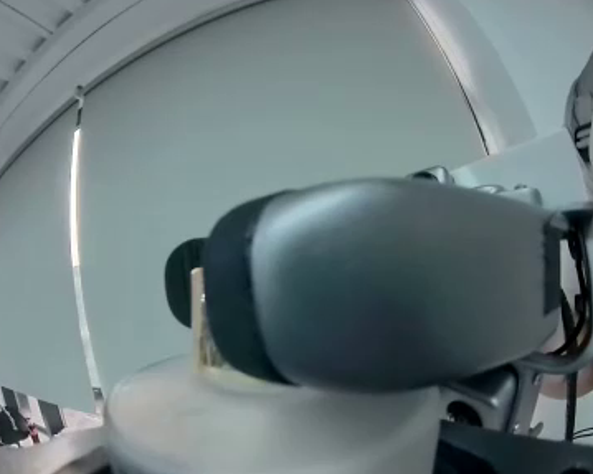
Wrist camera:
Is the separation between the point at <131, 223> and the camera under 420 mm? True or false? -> false
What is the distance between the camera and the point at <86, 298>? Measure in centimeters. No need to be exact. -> about 94 cm
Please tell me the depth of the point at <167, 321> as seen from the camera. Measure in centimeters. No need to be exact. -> about 86 cm
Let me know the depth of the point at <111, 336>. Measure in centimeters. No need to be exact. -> about 89 cm
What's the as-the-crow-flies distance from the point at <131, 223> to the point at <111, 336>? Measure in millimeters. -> about 526 mm
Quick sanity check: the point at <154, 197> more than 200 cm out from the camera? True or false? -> false
